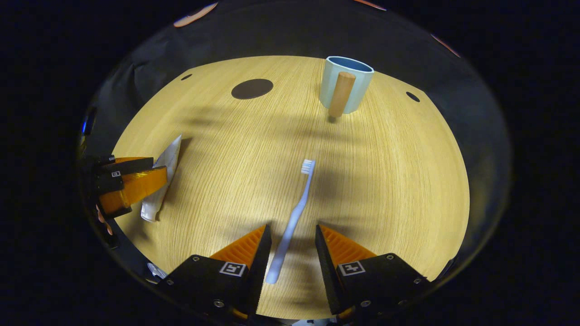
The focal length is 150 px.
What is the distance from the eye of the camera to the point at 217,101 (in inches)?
10.31

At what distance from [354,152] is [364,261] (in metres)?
0.171

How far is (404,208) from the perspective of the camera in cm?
16.2

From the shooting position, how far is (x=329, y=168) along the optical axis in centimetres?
19.0

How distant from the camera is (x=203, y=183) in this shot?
18.3 cm

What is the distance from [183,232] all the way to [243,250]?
14.6 cm

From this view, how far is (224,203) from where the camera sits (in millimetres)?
173

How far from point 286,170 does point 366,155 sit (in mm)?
123

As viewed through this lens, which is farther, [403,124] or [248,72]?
[248,72]

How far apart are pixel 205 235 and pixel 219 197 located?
0.068m

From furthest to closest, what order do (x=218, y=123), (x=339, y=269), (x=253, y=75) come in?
(x=253, y=75) → (x=218, y=123) → (x=339, y=269)

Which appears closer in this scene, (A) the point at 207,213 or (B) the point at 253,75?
(A) the point at 207,213

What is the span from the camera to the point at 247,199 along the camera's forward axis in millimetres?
176

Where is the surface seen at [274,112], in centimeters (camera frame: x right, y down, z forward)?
(-2.7, -10.7, 23.5)

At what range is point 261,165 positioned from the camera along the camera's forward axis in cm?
19.5

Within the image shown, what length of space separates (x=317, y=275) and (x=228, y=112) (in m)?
0.333

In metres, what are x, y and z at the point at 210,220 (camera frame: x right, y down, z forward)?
(-0.109, 0.083, 0.162)

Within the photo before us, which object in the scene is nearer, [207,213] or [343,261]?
[343,261]

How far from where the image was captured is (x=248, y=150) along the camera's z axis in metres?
0.203

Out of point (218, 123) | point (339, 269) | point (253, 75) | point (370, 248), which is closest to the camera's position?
point (339, 269)

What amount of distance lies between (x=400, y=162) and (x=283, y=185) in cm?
19.6

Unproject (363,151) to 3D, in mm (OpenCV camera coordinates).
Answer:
(111, -27, 200)

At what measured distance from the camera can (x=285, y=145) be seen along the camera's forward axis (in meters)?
0.208
